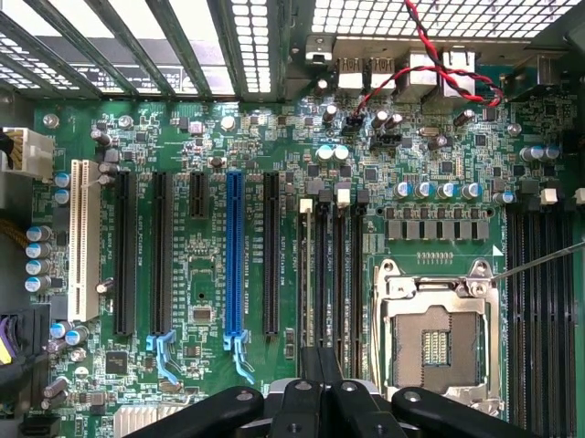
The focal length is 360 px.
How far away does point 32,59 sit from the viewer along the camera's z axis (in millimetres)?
161

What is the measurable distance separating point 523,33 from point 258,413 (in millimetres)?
204

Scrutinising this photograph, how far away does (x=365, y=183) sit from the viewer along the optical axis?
0.21 m

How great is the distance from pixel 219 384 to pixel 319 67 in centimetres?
18.8

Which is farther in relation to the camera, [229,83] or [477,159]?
[477,159]

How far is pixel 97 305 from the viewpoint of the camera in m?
0.20

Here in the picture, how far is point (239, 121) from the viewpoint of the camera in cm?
20.9

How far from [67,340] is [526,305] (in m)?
0.26

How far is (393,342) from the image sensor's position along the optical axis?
0.21 metres

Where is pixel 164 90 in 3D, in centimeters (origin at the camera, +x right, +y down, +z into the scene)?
(-7.0, -7.3, 19.7)

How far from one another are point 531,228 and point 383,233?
0.09 metres

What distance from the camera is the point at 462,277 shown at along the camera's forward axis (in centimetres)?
20.6

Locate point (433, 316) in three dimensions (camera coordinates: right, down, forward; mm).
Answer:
(82, 54, 207)

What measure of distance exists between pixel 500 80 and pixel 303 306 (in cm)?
17.6

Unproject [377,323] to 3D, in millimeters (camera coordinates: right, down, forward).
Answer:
(50, 58, 206)

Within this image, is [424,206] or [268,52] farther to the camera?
[424,206]

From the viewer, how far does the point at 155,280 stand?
197 millimetres

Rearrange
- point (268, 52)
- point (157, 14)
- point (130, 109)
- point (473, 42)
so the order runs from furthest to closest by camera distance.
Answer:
point (130, 109), point (473, 42), point (268, 52), point (157, 14)

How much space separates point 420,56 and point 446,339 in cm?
15.9

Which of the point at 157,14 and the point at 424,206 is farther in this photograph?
the point at 424,206

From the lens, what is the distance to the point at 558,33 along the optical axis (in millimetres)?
173

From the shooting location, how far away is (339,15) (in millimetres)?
161

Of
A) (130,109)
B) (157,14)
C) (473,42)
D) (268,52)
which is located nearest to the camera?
(157,14)
